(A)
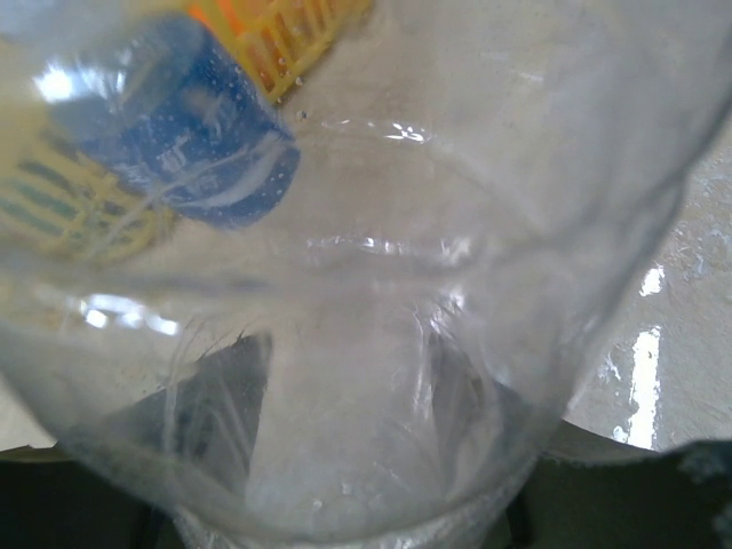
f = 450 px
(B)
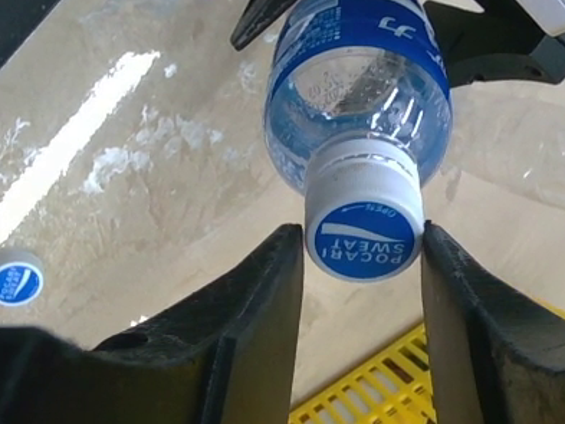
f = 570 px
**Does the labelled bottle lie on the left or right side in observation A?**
Left.

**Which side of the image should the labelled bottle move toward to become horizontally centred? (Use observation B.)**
Left.

